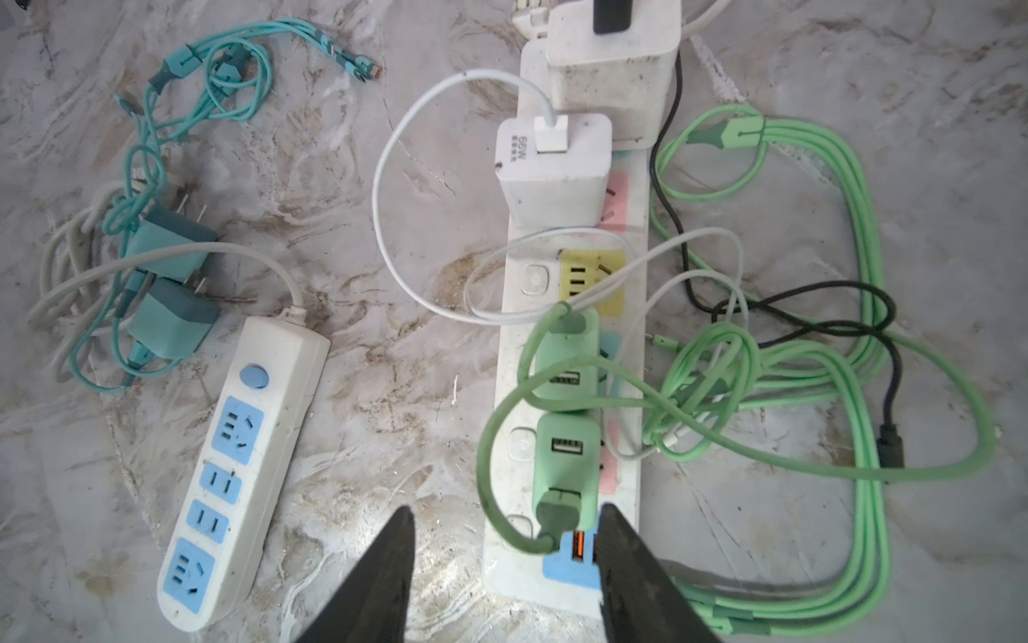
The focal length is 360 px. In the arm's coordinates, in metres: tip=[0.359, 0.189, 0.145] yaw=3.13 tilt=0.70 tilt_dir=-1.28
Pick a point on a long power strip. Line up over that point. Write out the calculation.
Long power strip: at (562, 264)
Where the gripper would land: (539, 482)
Offset right in the image ~ 0.008 m
Offset up in the image ~ 0.098 m
Image right, in the arm's axes = (cos(yaw), sin(yaw)) = (cos(3.13), sin(3.13)) = (-1.000, 0.012)
Image up, in the arm's axes = (-sin(yaw), cos(yaw)) = (-0.012, -1.000)
Move = offset right * image right + offset up * image up = 0.008 * (-1.000, 0.012) + 0.098 * (-0.012, -1.000) = (-0.009, -0.098) m
New position = tip + move = (0.359, 0.189) + (-0.009, -0.098) = (0.350, 0.091) m
Length of the move = sqrt((-0.009)**2 + (-0.098)**2) = 0.098 m
Lined up to begin with (within 0.02 m)? 0.098 >= 0.02, so no
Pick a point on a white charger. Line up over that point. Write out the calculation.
White charger: at (551, 181)
Where the gripper would land: (539, 482)
Offset right in the image ~ 0.009 m
Offset up in the image ~ 0.116 m
Image right, in the arm's axes = (cos(yaw), sin(yaw)) = (cos(3.13), sin(3.13)) = (-1.000, 0.012)
Image up, in the arm's axes = (-sin(yaw), cos(yaw)) = (-0.012, -1.000)
Move = offset right * image right + offset up * image up = 0.009 * (-1.000, 0.012) + 0.116 * (-0.012, -1.000) = (-0.010, -0.116) m
New position = tip + move = (0.359, 0.189) + (-0.010, -0.116) = (0.349, 0.073) m
Length of the move = sqrt((-0.010)**2 + (-0.116)**2) = 0.116 m
Lined up to begin with (within 0.02 m)? 0.116 >= 0.02, so no
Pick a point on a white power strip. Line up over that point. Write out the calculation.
White power strip: at (205, 581)
Where the gripper would land: (539, 482)
Offset right in the image ~ -0.218 m
Offset up in the image ~ -0.076 m
Image right, in the arm's axes = (cos(yaw), sin(yaw)) = (cos(3.13), sin(3.13)) = (-1.000, 0.012)
Image up, in the arm's axes = (-sin(yaw), cos(yaw)) = (-0.012, -1.000)
Move = offset right * image right + offset up * image up = -0.218 * (-1.000, 0.012) + (-0.076) * (-0.012, -1.000) = (0.219, 0.073) m
New position = tip + move = (0.359, 0.189) + (0.219, 0.073) = (0.578, 0.262) m
Length of the move = sqrt(0.219**2 + 0.073**2) = 0.231 m
Lined up to begin with (within 0.02 m)? 0.231 >= 0.02, so no
